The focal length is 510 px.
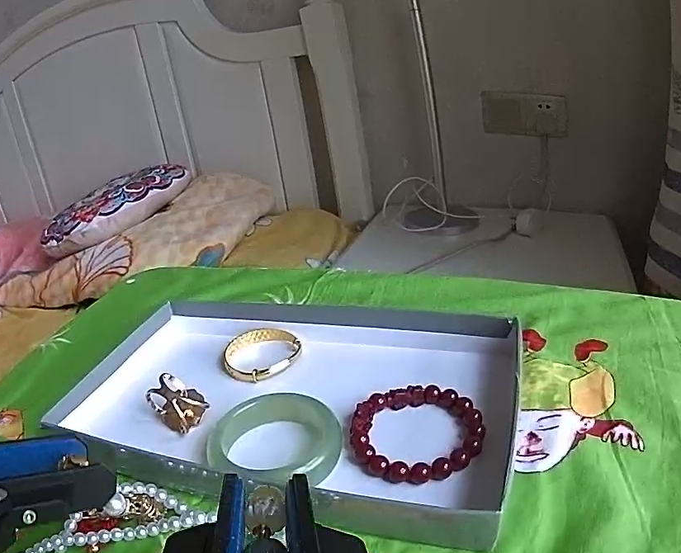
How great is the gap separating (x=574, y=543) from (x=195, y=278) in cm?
45.1

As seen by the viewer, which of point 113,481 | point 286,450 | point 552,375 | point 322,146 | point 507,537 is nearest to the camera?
point 113,481

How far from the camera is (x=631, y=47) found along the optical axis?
2.668ft

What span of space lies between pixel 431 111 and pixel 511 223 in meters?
0.26

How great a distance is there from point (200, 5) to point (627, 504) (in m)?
1.21

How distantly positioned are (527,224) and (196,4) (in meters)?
0.86

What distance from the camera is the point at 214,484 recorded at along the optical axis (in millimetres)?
245

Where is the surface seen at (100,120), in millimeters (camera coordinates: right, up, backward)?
(-644, 463, -1264)

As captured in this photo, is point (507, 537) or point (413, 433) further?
point (413, 433)

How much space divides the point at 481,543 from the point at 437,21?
3.233ft

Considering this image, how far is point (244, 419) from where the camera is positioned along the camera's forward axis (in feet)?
0.97

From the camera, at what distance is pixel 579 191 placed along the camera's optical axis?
983 mm

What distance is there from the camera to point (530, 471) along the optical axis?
24.9cm

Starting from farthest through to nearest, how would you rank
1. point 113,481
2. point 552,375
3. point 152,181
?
point 152,181 → point 552,375 → point 113,481

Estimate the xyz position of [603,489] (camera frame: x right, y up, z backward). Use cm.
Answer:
(14.4, -10.4, -22.8)

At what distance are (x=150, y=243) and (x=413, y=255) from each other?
0.48m

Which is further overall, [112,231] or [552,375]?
[112,231]

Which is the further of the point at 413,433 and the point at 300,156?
the point at 300,156

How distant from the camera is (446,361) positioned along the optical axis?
0.34 metres

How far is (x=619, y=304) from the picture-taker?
1.289 feet

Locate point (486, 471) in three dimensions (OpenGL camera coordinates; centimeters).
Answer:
(8.0, -10.0, -24.9)

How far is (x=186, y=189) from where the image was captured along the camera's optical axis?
112.0 cm

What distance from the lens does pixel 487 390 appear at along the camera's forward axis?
0.31 meters
